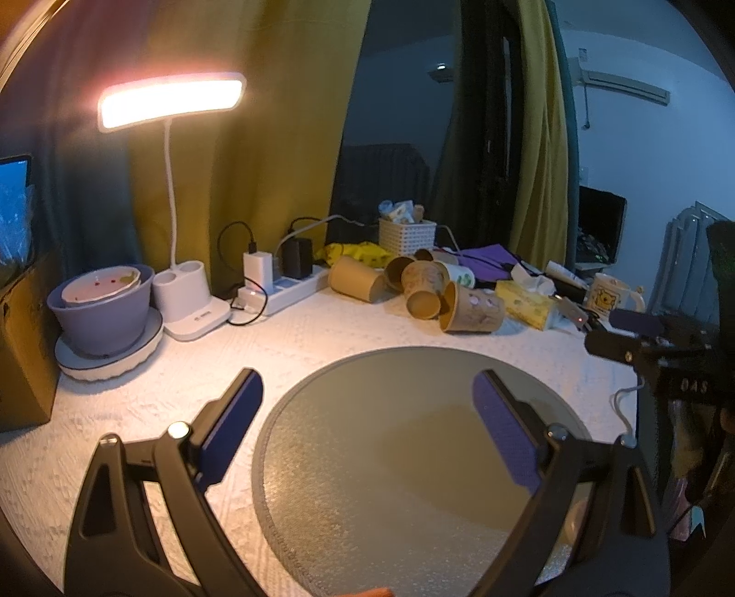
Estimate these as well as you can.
Subtracting the depth of the spot at pixel (x=419, y=76) from that of the spot at pixel (x=457, y=165) gives 32.1 centimetres.
The direct distance between the round grey mat @ (x=414, y=482) and the spot at pixel (x=457, y=165) works out to 121.0 centimetres.
In this photo, of the spot at pixel (x=501, y=79) and the round grey mat @ (x=414, y=482), the more distant one is the spot at pixel (x=501, y=79).
Between the spot at pixel (x=292, y=520) and the spot at pixel (x=143, y=323), the one more in the foreground is the spot at pixel (x=292, y=520).
Weighing the spot at pixel (x=288, y=391) against the spot at pixel (x=432, y=504) for camera distance, the nearer is the spot at pixel (x=432, y=504).
